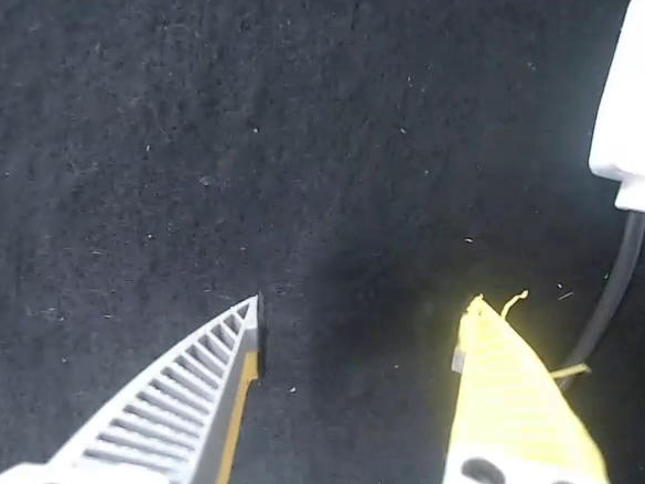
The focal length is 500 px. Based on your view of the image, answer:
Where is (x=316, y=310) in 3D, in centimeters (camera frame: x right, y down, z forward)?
(-0.2, 2.0, 14.3)

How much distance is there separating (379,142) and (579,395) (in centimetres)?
8.8

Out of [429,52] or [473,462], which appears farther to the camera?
[429,52]

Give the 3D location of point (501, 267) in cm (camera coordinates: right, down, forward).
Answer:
(4.9, 0.7, 13.9)

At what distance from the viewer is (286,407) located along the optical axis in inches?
5.70

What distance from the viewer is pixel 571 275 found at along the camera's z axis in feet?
0.452

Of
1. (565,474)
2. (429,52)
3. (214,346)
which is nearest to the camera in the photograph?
(565,474)

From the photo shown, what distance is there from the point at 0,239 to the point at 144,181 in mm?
49

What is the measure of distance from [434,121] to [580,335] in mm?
70

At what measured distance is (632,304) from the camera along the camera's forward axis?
137 millimetres

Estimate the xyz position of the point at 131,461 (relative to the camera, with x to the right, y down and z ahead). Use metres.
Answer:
(-0.029, 0.034, 0.077)

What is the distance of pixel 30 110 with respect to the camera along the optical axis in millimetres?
150

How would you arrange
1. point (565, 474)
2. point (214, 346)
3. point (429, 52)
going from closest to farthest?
1. point (565, 474)
2. point (214, 346)
3. point (429, 52)

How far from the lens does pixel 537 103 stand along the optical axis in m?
0.137

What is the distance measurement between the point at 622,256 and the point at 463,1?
0.081 m

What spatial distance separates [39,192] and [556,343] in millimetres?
155

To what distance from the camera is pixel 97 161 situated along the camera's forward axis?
0.148m

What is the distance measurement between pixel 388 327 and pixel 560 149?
6.7cm

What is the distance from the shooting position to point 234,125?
144 millimetres

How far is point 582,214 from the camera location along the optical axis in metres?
0.137

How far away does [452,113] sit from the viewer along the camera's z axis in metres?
0.139
